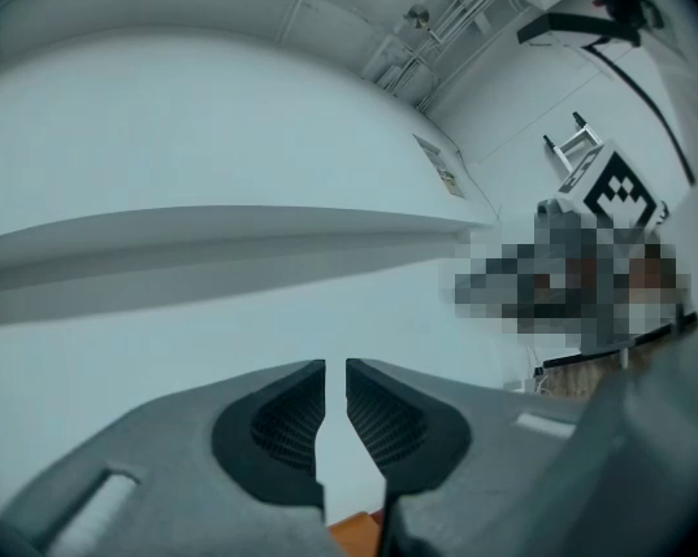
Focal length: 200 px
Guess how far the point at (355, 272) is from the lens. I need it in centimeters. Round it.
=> Looks like 69 centimeters.
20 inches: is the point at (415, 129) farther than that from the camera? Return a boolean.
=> True
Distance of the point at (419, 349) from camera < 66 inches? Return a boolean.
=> True
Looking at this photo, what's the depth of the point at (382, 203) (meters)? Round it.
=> Maybe 0.62 meters.
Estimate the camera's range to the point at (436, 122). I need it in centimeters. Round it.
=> Its depth is about 171 centimeters.
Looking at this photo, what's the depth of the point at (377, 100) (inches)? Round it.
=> Around 42 inches.
